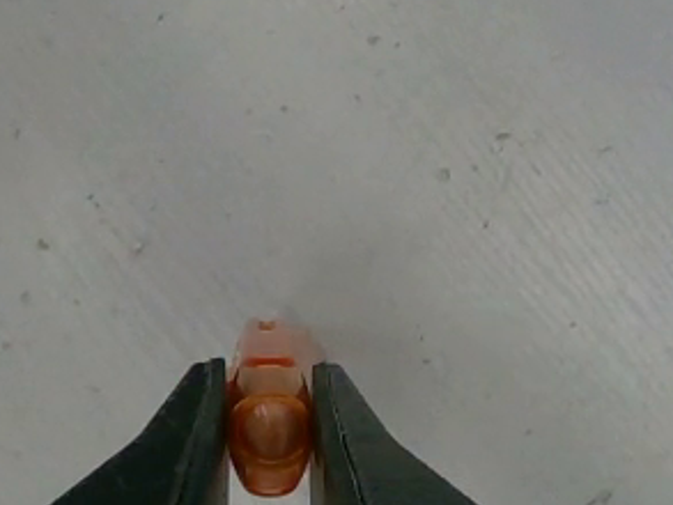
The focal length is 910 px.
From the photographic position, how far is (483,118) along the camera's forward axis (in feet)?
0.814

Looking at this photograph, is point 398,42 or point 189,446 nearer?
point 189,446

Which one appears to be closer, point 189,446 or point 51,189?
point 189,446

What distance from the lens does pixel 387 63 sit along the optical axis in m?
0.250

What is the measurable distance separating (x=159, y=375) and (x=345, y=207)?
7.1cm

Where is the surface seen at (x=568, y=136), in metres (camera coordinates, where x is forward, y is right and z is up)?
(0.247, 0.062, 0.031)

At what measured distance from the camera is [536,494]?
250mm

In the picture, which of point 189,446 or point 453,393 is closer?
point 189,446

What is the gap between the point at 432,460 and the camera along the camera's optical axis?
252 mm

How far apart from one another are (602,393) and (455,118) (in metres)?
0.084

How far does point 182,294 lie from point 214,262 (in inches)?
0.52

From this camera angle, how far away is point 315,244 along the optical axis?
0.253 metres

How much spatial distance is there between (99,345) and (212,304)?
3.5 cm

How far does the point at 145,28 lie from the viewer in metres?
0.254

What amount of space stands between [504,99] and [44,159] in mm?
131

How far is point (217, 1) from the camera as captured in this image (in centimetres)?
25.2

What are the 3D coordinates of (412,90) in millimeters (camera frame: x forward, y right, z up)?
(249, 20, 44)

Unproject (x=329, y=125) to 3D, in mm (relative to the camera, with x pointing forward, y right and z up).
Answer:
(251, -2, 35)

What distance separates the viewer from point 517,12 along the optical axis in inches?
9.71

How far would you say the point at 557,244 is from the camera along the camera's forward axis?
24.8cm

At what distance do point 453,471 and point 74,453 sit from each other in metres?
0.108
